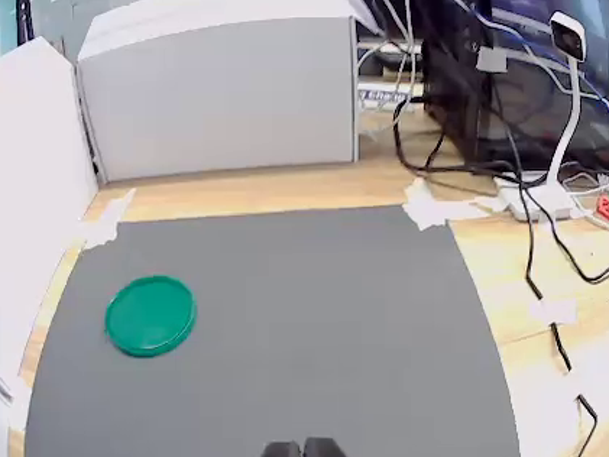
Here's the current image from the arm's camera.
Q1. What's the as-the-crow-flies distance from the spot at [248, 26] to the spot at [575, 70], in centimetres?
A1. 38.8cm

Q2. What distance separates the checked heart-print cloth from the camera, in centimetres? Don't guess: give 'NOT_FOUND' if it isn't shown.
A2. NOT_FOUND

Q3. So how far away from us is the white panels located at [213, 77] in this picture, in centimetres? Don't guess: give 'NOT_FOUND' if it isn't shown.
A3. 41.6cm

Q4. I'd like the distance from the camera to the lid. Answer in centimetres. Don't guess: give 'NOT_FOUND' if it isn't shown.
A4. 31.6cm

